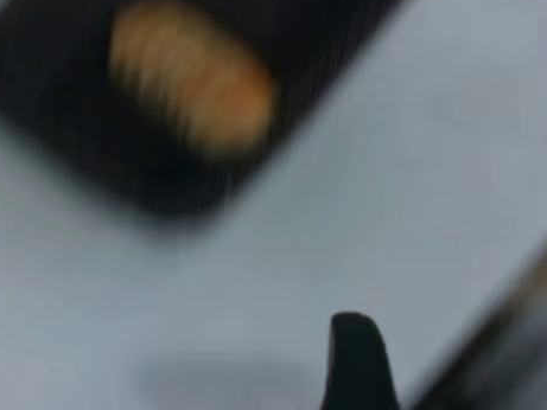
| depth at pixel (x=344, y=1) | 56.5 cm |
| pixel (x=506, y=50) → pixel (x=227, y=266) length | 28.0 cm |
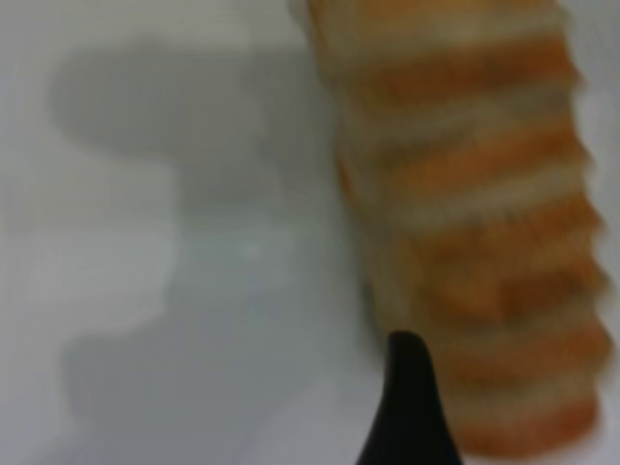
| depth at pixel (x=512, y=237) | 14.3 cm |
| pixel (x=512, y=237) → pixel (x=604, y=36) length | 8.9 cm |
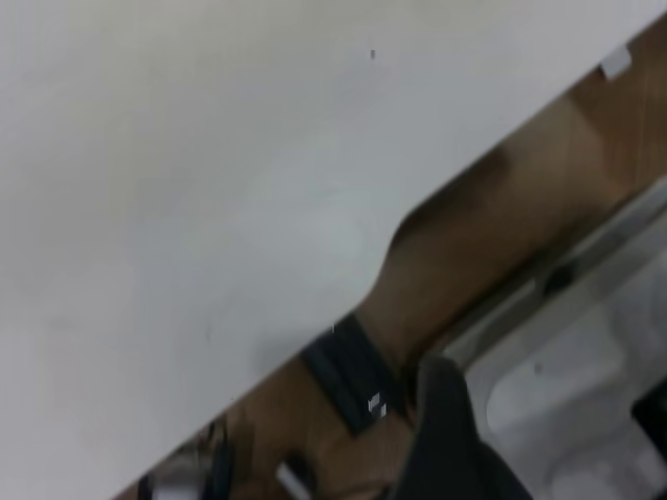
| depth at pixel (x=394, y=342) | 117.3 cm |
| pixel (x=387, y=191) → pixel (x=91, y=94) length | 18.7 cm |
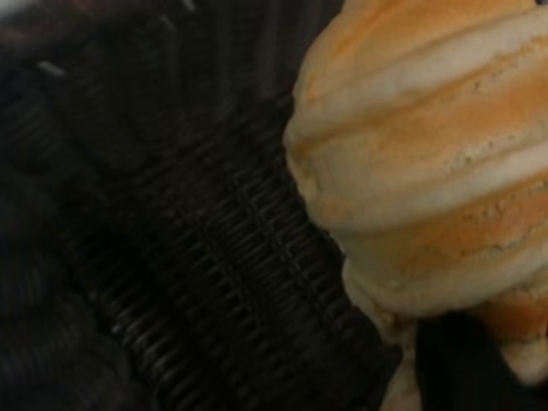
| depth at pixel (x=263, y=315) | 23.8 cm |
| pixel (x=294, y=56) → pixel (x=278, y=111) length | 3.0 cm |
